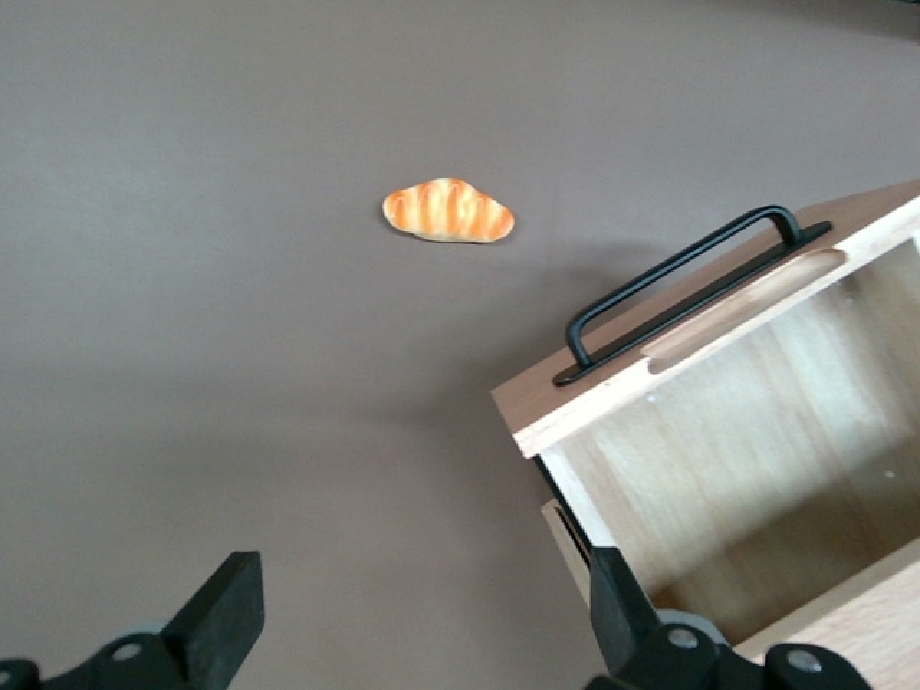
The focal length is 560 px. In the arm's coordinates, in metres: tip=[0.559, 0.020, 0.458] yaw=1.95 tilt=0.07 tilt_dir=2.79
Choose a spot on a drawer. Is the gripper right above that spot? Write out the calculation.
Drawer: at (748, 417)
Spot straight below the gripper: (431, 353)
Error right in the image ≈ 0.239 m
Error up in the image ≈ -0.030 m
Image right, in the arm's axes = (cos(yaw), sin(yaw)) = (cos(1.95), sin(1.95)) = (-0.370, 0.929)
Image up, in the arm's axes = (-sin(yaw), cos(yaw)) = (-0.929, -0.370)
Move = error right × image right + error up × image up = 0.239 × (-0.370, 0.929) + (-0.030) × (-0.929, -0.370) = (-0.061, 0.233) m
Goal = tip + move = (0.559, 0.020) + (-0.061, 0.233) = (0.498, 0.253) m
Length of the move = √((-0.061)² + 0.233²) = 0.241 m
Lined up (within 0.02 m)? 0.241 ≥ 0.02, so no
